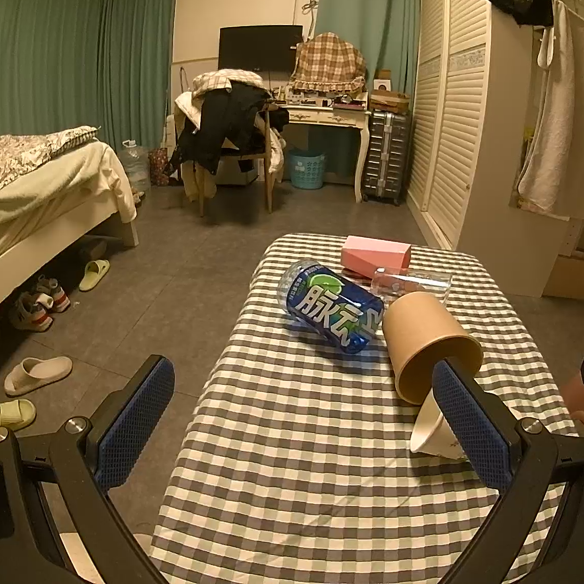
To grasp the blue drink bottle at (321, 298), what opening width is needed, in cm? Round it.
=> Approximately 6 centimeters.
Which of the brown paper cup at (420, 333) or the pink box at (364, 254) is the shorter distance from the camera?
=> The brown paper cup is nearer.
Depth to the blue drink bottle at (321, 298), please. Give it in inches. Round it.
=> About 13 inches.
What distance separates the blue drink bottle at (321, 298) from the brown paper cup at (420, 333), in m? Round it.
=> Estimated: 0.11 meters.
